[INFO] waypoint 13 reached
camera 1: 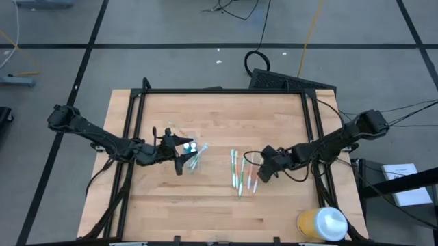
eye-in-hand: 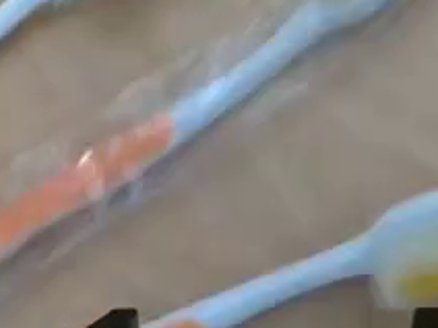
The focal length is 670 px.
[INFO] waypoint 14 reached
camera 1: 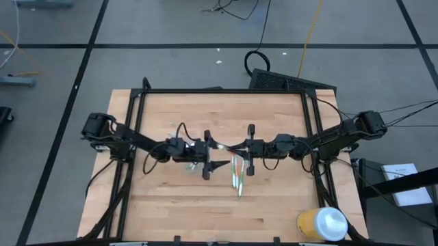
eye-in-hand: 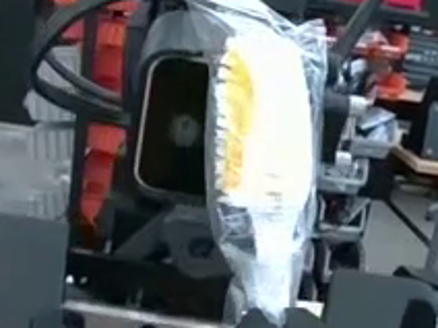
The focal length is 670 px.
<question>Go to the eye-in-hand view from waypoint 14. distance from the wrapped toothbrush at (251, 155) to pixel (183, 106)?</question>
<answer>7.6 cm.</answer>
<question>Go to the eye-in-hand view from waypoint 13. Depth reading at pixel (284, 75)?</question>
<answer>13.0 cm.</answer>
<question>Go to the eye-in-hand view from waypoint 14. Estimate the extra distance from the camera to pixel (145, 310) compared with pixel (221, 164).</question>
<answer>6.5 cm.</answer>
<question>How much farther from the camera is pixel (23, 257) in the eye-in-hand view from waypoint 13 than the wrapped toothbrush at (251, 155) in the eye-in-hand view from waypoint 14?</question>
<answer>2.1 cm.</answer>
